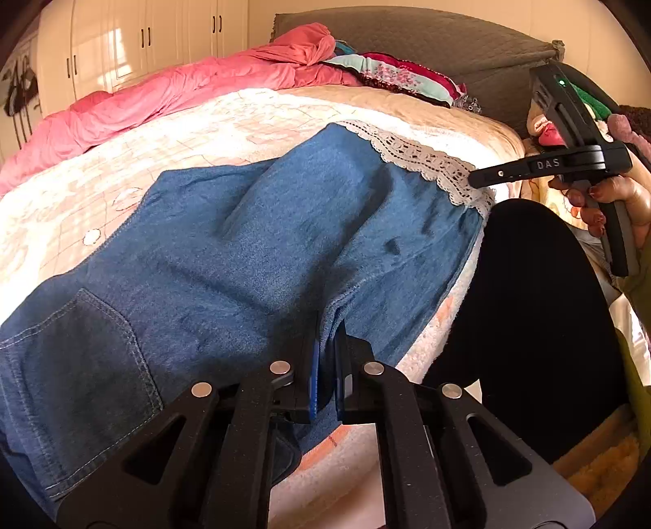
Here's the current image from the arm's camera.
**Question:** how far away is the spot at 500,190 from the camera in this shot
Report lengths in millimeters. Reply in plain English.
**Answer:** Along the camera's viewing axis, the spot at 500,190 is 310 mm out.

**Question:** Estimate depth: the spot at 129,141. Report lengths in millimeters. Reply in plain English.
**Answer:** The estimated depth of the spot at 129,141 from the camera is 388 mm.

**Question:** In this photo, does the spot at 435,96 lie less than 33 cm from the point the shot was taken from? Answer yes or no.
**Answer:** no

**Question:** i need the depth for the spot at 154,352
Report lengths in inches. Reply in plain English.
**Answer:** Looking through the camera, the spot at 154,352 is about 3.8 in away.

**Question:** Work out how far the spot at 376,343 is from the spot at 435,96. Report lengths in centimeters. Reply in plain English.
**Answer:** The distance separating the spot at 376,343 and the spot at 435,96 is roughly 104.1 cm.

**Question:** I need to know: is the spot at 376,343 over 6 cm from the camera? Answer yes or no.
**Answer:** yes

